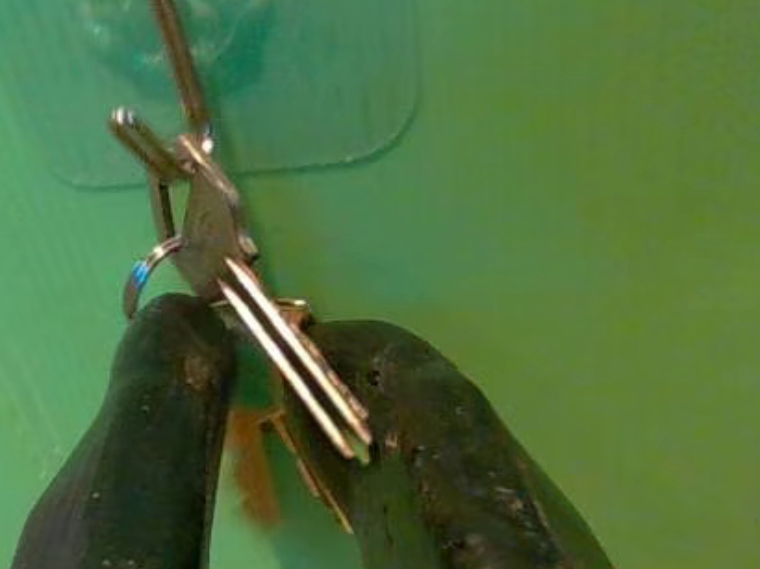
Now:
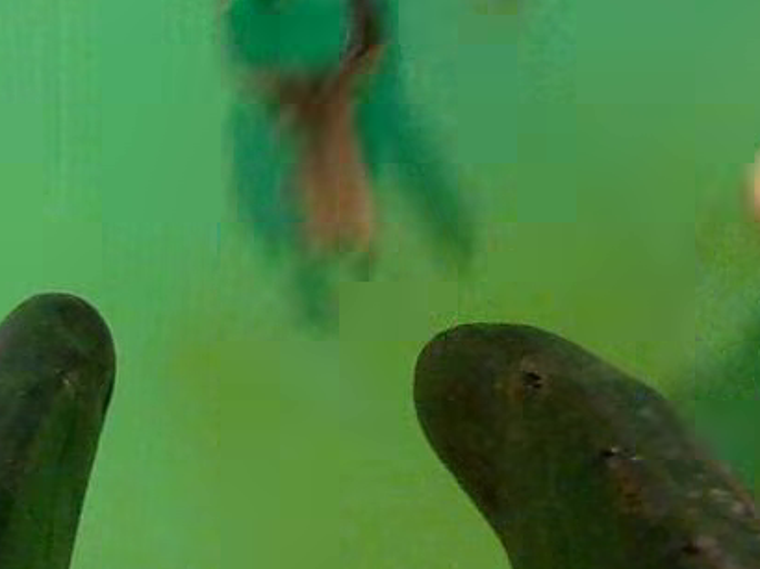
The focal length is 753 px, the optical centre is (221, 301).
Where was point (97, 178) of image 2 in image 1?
hidden
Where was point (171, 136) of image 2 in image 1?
hidden
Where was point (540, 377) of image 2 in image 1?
on the gripper
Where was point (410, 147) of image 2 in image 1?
hidden
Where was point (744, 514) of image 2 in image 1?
on the gripper
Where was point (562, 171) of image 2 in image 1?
[596, 439]
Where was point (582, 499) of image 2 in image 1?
on the gripper
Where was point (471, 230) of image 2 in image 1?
hidden
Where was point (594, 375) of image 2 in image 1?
on the gripper
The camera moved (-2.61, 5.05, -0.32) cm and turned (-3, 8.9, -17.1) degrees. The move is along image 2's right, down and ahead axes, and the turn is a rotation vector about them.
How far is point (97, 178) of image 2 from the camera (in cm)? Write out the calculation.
Match in image 1: hidden, so can't triangulate
Depth ~ 16.0 cm
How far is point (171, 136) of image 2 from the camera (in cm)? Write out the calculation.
Match in image 1: hidden, so can't triangulate
Depth ~ 14.9 cm
